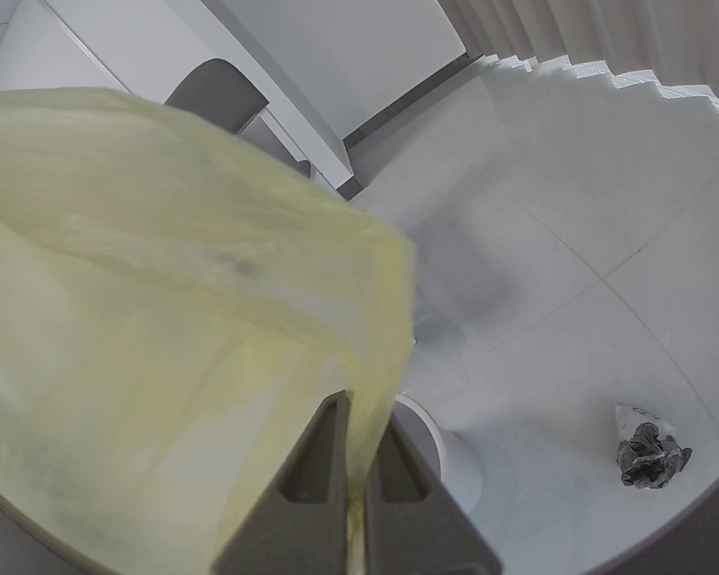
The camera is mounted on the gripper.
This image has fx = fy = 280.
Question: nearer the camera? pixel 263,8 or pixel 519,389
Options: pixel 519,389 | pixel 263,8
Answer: pixel 519,389

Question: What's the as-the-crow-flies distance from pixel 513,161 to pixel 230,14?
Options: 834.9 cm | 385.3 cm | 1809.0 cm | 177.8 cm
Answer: 177.8 cm

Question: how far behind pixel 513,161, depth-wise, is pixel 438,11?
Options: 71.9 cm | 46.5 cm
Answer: 46.5 cm

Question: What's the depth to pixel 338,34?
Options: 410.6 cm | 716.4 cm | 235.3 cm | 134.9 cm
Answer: 134.9 cm

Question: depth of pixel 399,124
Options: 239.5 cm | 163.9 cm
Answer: 163.9 cm

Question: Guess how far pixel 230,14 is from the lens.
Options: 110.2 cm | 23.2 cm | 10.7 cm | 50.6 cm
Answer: 110.2 cm

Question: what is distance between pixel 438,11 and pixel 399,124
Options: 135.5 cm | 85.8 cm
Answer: 85.8 cm

